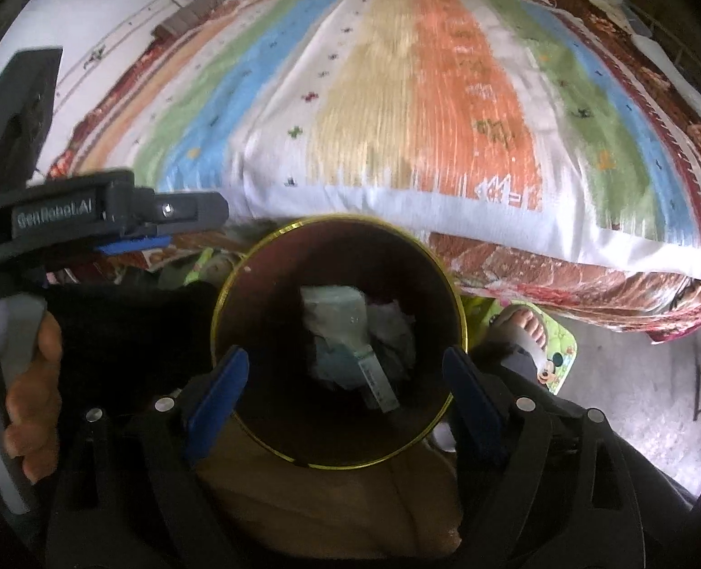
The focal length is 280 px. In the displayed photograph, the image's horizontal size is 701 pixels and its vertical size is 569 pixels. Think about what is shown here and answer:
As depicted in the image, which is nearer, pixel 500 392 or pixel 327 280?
pixel 500 392

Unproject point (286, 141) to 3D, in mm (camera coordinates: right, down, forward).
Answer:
(-63, -142, 246)

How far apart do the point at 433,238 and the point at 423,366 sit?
0.19 meters

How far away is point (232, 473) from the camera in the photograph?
0.842 ft

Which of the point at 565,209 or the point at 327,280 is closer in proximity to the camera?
the point at 565,209

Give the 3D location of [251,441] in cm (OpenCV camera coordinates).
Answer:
(-12.1, 19.5, 29.1)

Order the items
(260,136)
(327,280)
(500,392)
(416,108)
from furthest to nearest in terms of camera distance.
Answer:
(327,280), (260,136), (416,108), (500,392)

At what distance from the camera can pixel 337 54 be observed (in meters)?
0.30

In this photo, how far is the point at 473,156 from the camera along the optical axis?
212 millimetres

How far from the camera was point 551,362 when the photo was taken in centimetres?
40.7

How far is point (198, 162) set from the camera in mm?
271

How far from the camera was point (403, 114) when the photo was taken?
0.23 meters

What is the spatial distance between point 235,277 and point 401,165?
19.9 cm

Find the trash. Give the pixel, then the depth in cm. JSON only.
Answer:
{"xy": [348, 338], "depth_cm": 39.2}

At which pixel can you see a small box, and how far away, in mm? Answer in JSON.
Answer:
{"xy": [377, 383], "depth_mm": 340}

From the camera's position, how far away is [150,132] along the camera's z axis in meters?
0.33

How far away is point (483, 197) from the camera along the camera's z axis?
217mm

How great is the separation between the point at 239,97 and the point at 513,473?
43.9cm

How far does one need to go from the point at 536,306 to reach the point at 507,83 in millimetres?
394
